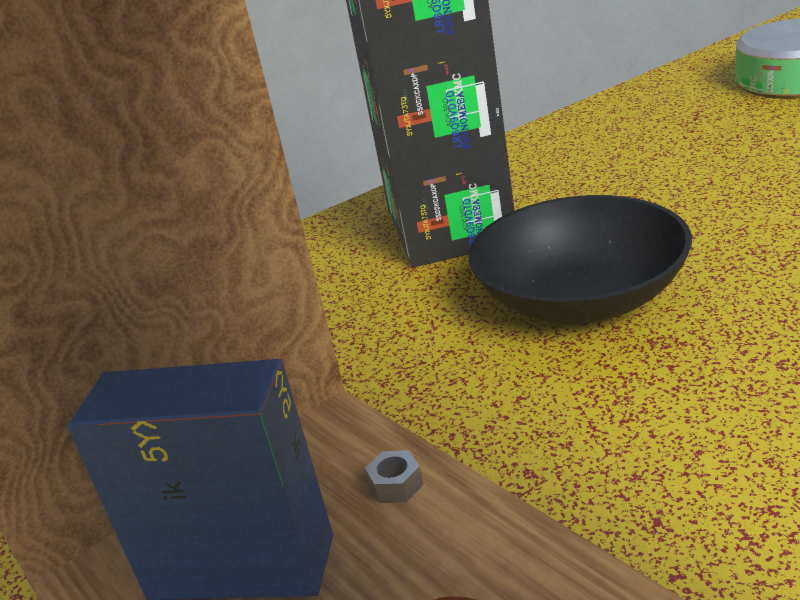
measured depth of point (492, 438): 399 mm
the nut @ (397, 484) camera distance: 356 mm
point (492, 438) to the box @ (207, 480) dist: 141 mm
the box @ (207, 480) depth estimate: 303 mm
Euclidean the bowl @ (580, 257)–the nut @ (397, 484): 207 mm
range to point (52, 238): 323 mm
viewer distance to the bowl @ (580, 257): 509 mm
